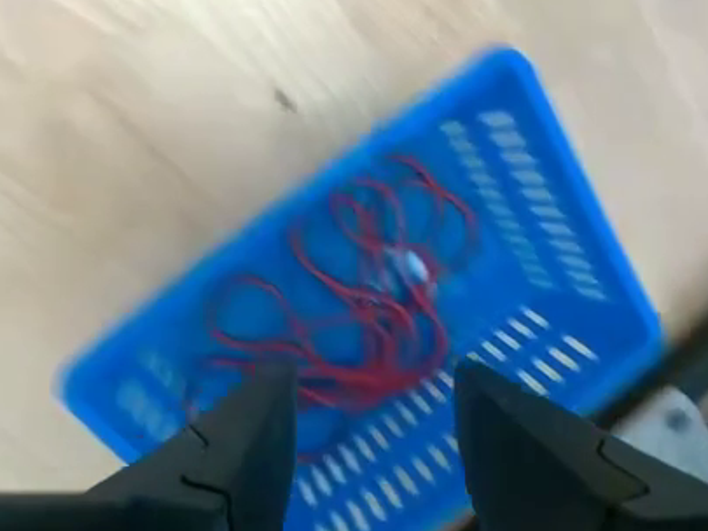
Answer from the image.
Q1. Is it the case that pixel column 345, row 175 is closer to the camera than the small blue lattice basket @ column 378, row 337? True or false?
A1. True.

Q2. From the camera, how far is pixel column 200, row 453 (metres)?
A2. The camera is 0.065 m from pixel column 200, row 453.

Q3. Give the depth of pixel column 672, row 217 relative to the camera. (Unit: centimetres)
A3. Close to 25.0 cm.

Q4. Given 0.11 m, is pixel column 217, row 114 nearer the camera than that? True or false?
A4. False.

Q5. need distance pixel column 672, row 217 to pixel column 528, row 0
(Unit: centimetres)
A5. roughly 11.3 cm

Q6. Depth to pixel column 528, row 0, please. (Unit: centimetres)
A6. That's 21.2 cm.

